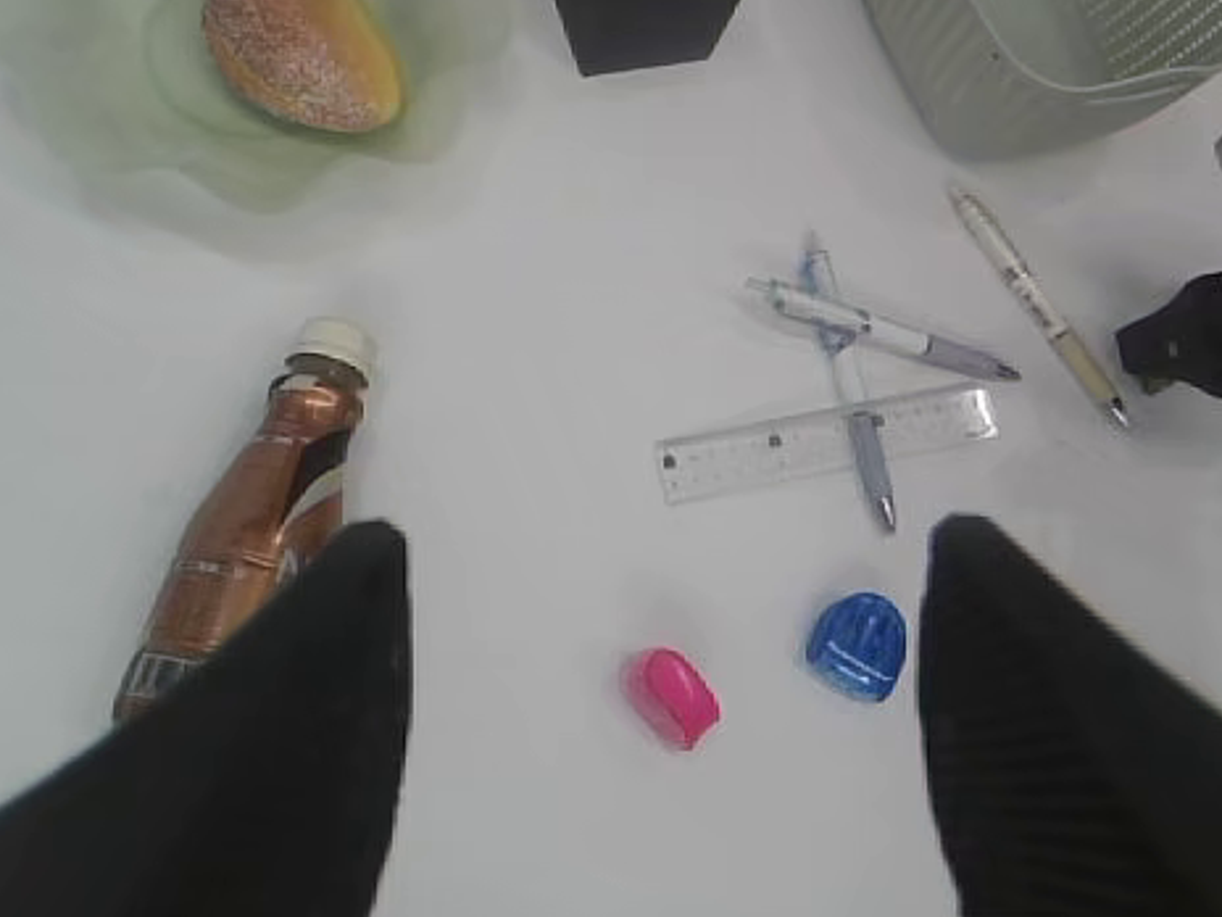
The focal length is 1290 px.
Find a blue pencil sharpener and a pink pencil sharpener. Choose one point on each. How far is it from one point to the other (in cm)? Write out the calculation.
Blue pencil sharpener: at (857, 649), depth ≈ 54.1 cm
Pink pencil sharpener: at (670, 694), depth ≈ 49.6 cm
Gap across the image ≈ 7.9 cm
Depth gap = 54.1 - 49.6 = 4.5 cm
Distance = √(gap across the image² + depth gap²) = √(7.9² + 4.5²) = 9.1 cm
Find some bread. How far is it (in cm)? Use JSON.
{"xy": [293, 38], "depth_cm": 54.0}
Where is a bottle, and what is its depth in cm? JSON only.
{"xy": [269, 512], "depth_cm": 46.5}
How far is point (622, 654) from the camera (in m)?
0.532
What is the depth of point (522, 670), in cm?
51.9
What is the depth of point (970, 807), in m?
0.105
